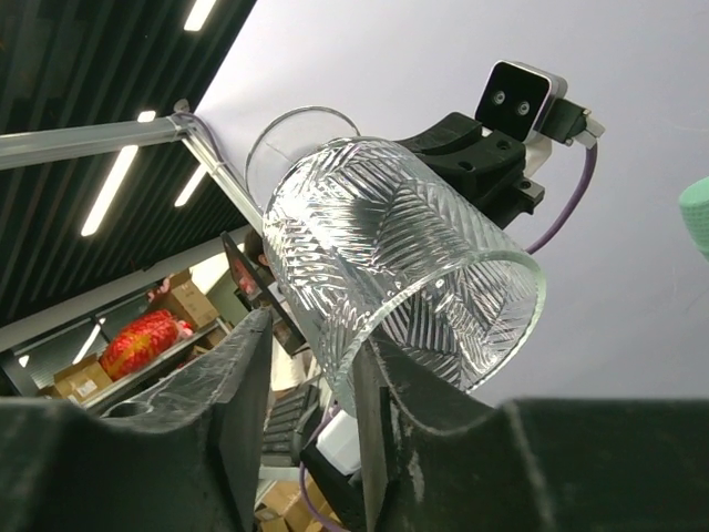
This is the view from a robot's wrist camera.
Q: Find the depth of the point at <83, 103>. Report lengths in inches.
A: 91.2
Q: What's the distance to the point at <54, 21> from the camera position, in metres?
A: 1.923
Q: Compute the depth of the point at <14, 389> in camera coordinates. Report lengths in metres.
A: 3.281
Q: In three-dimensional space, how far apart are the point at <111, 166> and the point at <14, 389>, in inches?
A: 74.3
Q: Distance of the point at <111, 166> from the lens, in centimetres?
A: 274.3
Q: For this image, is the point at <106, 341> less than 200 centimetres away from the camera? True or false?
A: False.
